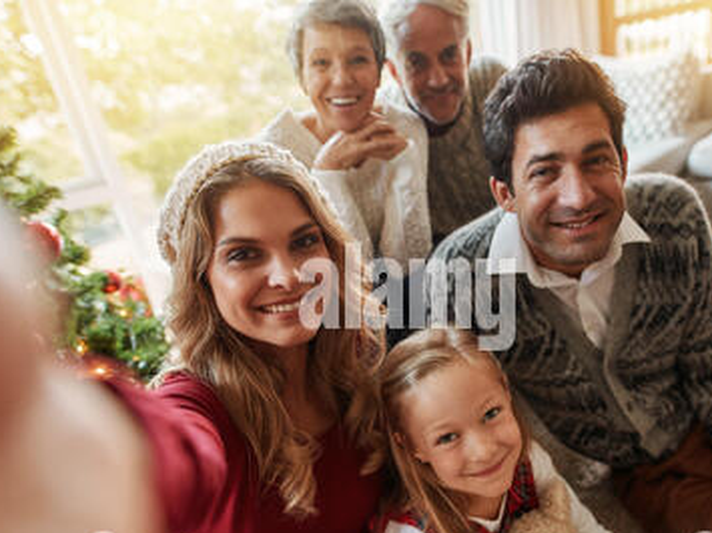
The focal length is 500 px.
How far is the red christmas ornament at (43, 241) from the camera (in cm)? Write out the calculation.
Opposite edges: (26, 219), (57, 260)
Actual span ≈ 11.4 cm
Apparent span = √((57 − 26)² + (260 − 219)²) = 51 px
Depth = focal length × actual span ÷ apparent span = 500 × 11.4 ÷ 51 = 111.8 cm
